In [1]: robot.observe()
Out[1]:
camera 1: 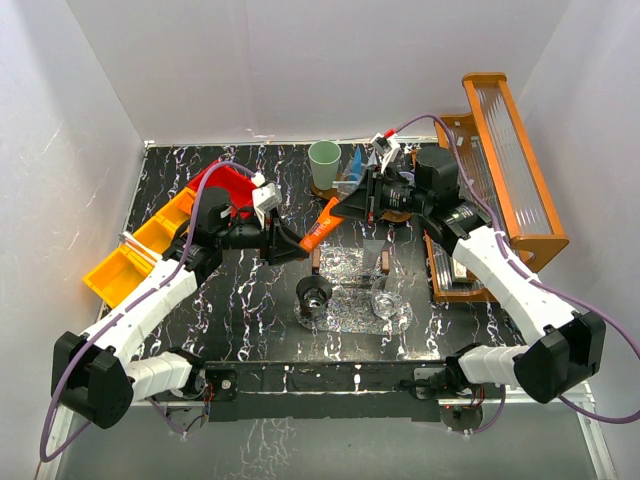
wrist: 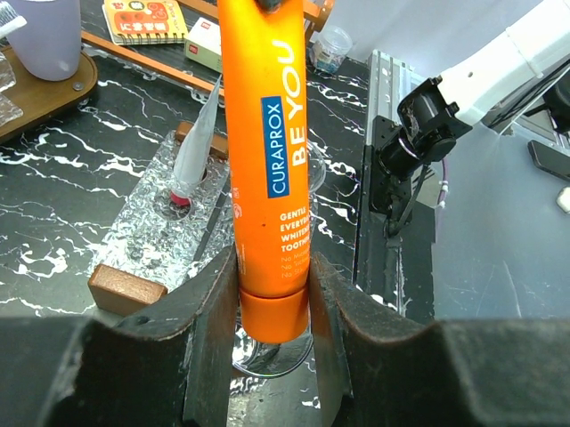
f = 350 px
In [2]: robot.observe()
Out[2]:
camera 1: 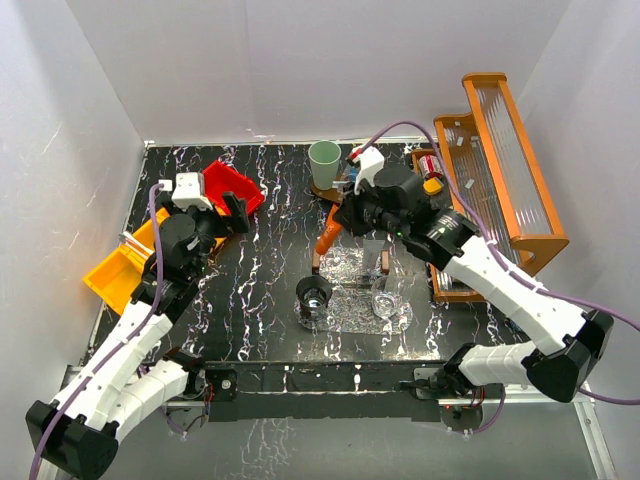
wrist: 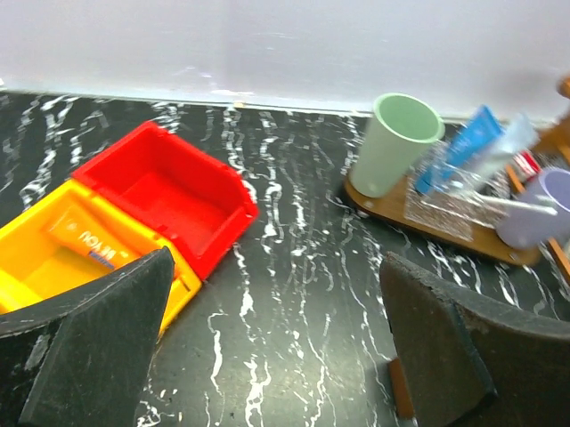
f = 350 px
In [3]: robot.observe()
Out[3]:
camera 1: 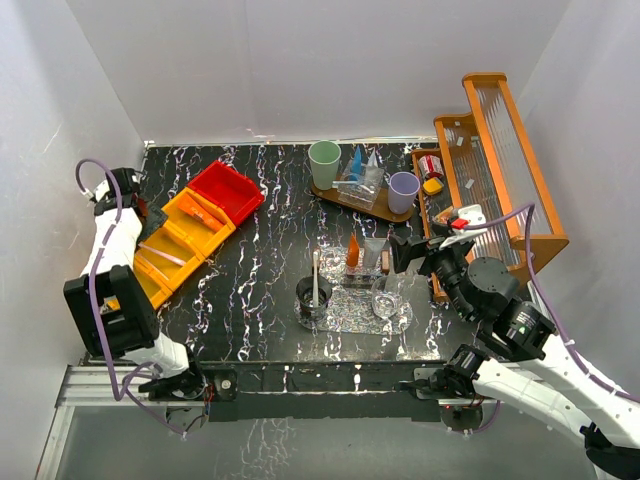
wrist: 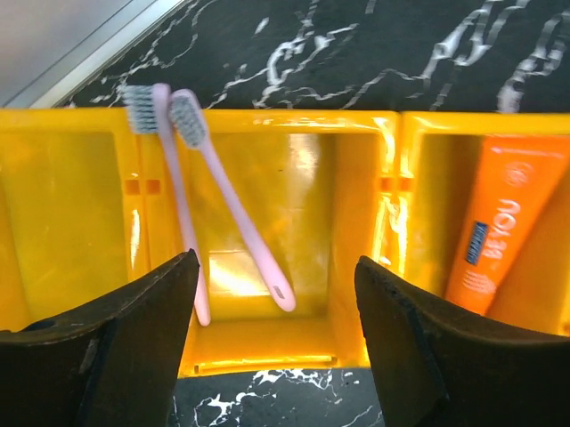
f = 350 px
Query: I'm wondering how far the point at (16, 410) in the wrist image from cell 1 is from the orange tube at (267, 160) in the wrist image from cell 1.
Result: roughly 0.092 meters
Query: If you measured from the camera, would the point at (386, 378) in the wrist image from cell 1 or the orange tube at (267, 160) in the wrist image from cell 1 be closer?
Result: I'd say the point at (386, 378) in the wrist image from cell 1.
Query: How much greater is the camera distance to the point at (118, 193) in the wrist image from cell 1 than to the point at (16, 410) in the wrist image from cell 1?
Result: The point at (118, 193) in the wrist image from cell 1 is 0.358 meters farther back.
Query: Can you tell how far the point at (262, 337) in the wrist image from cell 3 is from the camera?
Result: Looks like 0.251 meters.
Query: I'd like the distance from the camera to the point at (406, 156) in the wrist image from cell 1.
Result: Somewhere near 0.500 meters.
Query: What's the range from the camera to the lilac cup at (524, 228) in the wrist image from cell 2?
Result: Estimated at 0.466 meters.
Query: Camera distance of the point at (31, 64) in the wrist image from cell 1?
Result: Somewhere near 0.365 meters.
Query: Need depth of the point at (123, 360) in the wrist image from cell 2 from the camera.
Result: About 0.104 meters.
